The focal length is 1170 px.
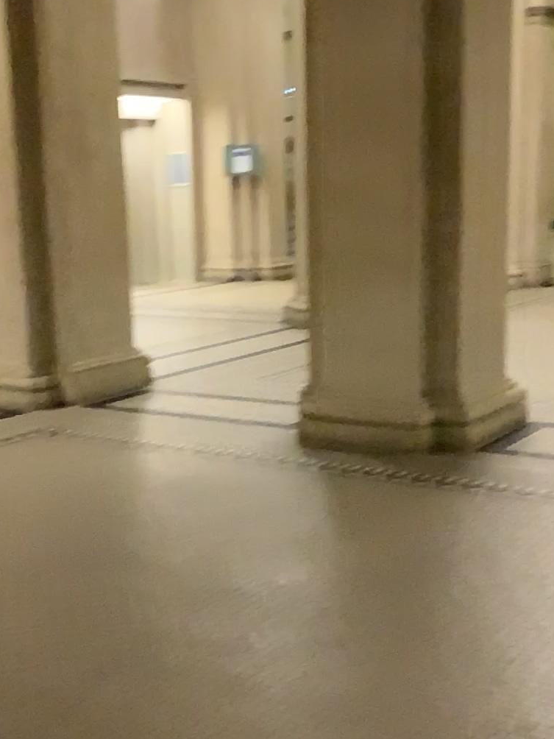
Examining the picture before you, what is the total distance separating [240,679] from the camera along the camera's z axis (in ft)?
10.7

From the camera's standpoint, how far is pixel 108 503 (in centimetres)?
494

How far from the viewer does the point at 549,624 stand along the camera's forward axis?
3.62m

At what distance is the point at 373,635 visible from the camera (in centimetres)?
356

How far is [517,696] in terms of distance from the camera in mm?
3116

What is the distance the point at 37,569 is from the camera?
4.18 meters

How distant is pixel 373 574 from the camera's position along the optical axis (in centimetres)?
409
